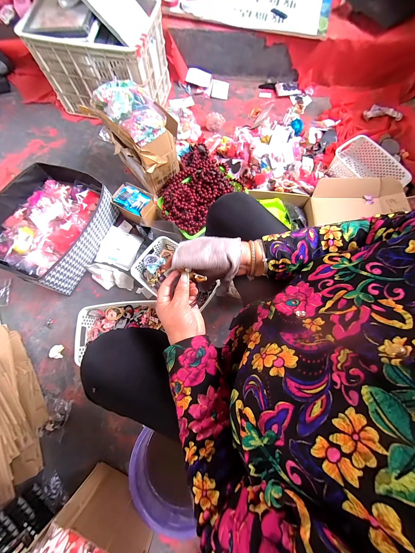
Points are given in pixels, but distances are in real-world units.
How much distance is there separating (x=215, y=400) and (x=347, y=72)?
1676mm

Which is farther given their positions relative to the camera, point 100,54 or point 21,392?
point 100,54

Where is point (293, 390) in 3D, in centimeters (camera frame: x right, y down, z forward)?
(7.7, 10.3, 18.7)

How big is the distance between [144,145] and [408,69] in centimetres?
141.1

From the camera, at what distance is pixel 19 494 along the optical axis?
1.909 ft

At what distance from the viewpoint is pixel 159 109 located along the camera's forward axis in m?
0.713

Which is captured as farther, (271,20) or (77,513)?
(271,20)

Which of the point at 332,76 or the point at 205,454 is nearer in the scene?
the point at 205,454

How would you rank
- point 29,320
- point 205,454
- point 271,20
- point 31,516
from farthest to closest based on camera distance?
point 271,20 > point 29,320 > point 31,516 > point 205,454

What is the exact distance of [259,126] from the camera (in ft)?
3.394

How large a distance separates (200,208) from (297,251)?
22.22 inches

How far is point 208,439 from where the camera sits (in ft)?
0.835

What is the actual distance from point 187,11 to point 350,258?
5.172ft

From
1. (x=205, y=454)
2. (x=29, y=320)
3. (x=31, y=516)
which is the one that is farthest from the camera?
(x=29, y=320)

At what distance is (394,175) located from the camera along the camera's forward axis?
90.7 cm

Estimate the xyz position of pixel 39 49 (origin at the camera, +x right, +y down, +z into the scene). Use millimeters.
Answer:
(-694, -935, 852)

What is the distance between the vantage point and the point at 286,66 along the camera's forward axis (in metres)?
1.112

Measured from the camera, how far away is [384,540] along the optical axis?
111mm

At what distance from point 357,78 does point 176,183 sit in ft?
3.939

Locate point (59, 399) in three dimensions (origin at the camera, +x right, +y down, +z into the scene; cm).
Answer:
(-49.4, 40.9, 69.0)

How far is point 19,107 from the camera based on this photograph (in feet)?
3.741

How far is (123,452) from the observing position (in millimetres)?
672

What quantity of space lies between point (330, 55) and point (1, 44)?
5.681ft
